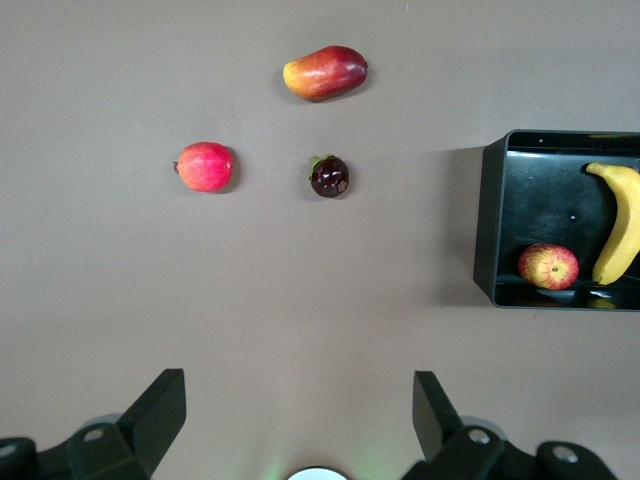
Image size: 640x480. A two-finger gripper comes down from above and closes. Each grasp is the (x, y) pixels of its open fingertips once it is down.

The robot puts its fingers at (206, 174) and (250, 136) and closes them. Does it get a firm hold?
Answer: No

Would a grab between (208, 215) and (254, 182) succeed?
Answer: No

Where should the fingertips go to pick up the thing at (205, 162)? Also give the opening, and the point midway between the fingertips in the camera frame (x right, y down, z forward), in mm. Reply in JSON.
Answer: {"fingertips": [[204, 197], [210, 137]], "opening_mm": 90, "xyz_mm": [-174, -116, 584]}

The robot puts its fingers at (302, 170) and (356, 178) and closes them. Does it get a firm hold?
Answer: Yes

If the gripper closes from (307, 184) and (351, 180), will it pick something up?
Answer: Yes

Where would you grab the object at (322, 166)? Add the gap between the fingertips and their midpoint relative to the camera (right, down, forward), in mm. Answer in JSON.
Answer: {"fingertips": [[311, 195], [347, 158]], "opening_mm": 80, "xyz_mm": [9, -103, 596]}

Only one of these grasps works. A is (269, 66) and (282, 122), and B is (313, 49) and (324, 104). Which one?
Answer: B

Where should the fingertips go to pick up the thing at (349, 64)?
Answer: [[317, 47], [335, 103]]

